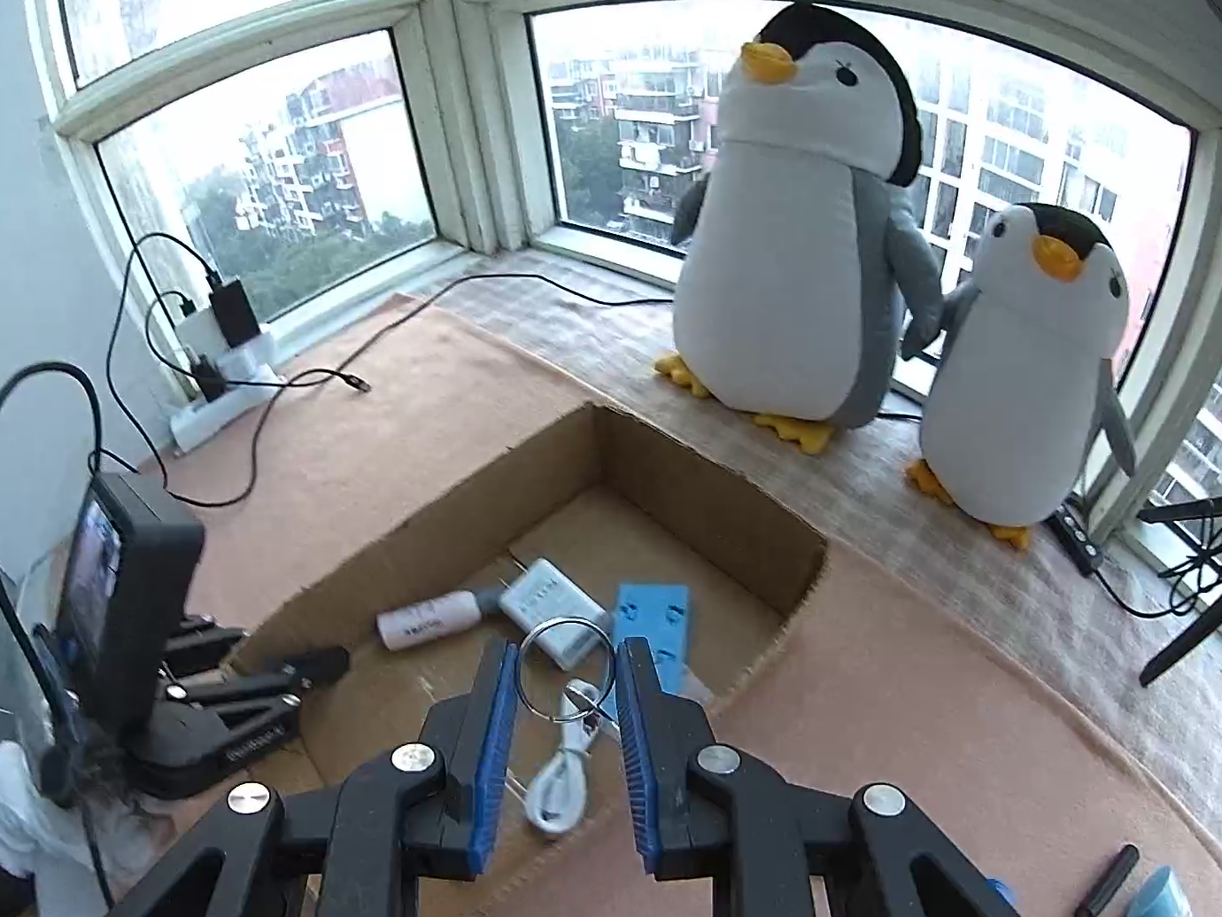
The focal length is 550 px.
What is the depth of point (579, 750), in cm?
22.6
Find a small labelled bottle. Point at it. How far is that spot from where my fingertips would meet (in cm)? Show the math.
Where the fingertips would meet: pixel (570, 663), depth ≈ 12.9 cm
Small labelled bottle: pixel (446, 615), depth ≈ 28.3 cm
Ahead = object depth - fingertip depth = 28.3 - 12.9 = 15.4 cm
Right of the fingertips ≈ -6.4 cm
Down from the fingertips ≈ 1.8 cm
Total distance = sqrt(ahead^2 + right^2 + down^2) = sqrt(15.4^2 + (-6.4)^2 + 1.8^2) = 16.8 cm
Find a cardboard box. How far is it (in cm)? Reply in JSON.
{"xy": [599, 494], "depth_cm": 34.7}
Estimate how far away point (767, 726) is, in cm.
24.3
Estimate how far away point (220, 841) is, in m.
0.054
